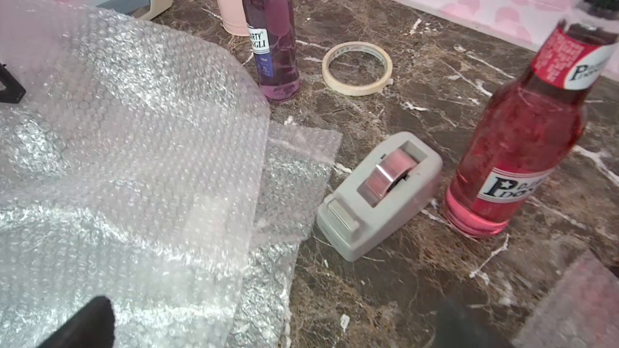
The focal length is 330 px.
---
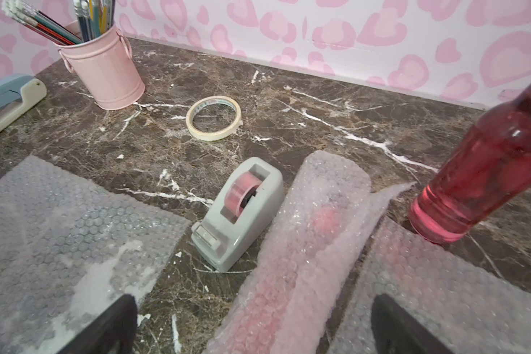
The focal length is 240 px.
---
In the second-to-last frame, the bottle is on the right.
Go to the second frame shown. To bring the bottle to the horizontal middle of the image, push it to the left.
